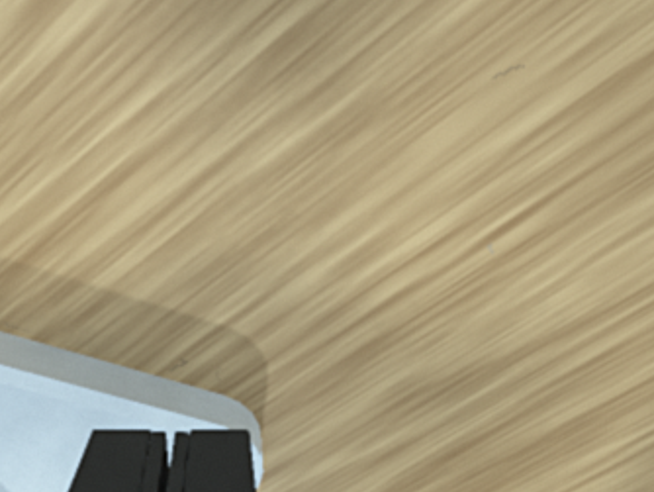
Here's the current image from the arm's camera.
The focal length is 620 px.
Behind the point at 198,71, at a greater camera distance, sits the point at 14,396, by 2.7cm.
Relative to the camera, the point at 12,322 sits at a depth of 16.3cm.
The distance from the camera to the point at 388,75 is 15.0cm.
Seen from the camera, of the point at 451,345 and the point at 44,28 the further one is the point at 451,345.
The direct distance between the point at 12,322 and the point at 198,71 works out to 8.7cm.
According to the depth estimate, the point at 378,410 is 19.4cm from the camera.
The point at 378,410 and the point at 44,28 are 14.1cm apart.
